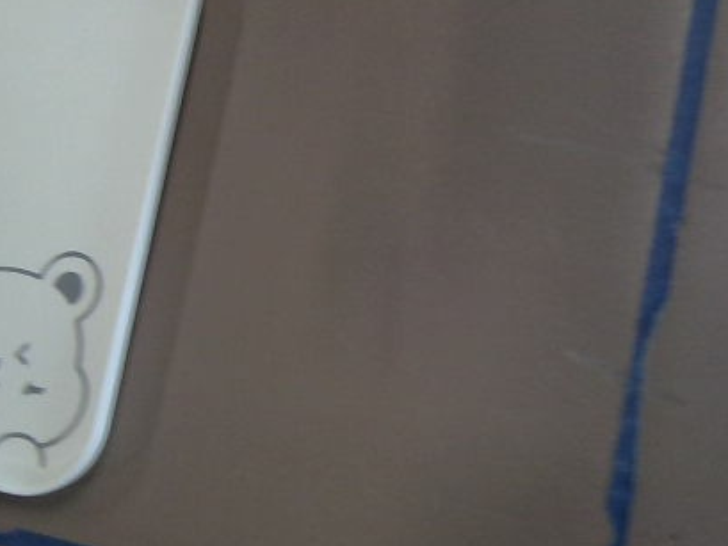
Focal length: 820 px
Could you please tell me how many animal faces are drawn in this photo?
Just one.
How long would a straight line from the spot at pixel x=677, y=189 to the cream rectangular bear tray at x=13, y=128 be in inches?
12.4 inches
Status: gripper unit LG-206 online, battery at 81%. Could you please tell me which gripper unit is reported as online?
The gripper unit reported as online is LG-206.
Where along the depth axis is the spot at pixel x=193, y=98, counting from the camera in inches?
15.6 inches
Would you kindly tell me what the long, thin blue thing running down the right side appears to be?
A strip of blue tape.
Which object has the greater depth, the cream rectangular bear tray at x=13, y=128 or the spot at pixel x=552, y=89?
the cream rectangular bear tray at x=13, y=128
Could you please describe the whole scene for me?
A cream-coloured, tray-like object with rounded corners and a simple bear drawing lies at the left, partly out of view, on a plain brown surface. A strip of blue tape runs down the right side, and a bit more blue shows at the bottom left corner. The rest of the surface is empty apart from some faint marks.
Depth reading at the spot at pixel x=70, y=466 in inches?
14.5 inches
